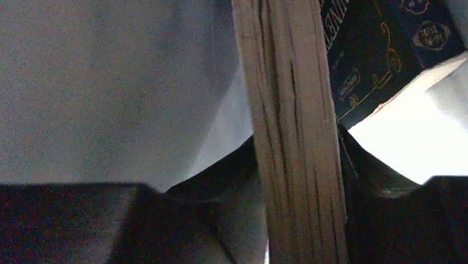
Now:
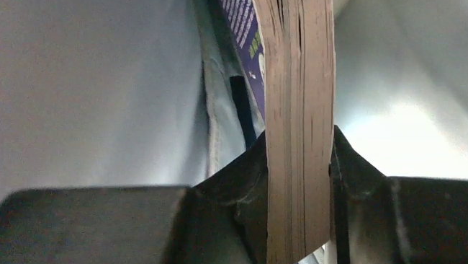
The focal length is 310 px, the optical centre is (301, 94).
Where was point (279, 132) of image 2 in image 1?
moved
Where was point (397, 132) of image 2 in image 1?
out of view
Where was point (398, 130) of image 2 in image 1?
out of view
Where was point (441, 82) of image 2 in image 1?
out of view
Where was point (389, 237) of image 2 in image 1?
on the gripper
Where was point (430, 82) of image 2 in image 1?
out of view
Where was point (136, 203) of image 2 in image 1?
on the gripper
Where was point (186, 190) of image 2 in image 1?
on the gripper
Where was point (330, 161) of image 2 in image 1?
on the gripper
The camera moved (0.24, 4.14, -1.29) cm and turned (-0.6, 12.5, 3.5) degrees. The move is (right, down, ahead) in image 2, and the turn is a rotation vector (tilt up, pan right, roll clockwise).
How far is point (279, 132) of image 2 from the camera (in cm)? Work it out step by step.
Match in image 1: it moved, so can't triangulate
Depth by eye ≈ 9.4 cm
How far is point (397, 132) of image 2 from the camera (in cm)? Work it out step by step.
Match in image 1: out of view, so can't triangulate
Depth by eye ≈ 19.3 cm
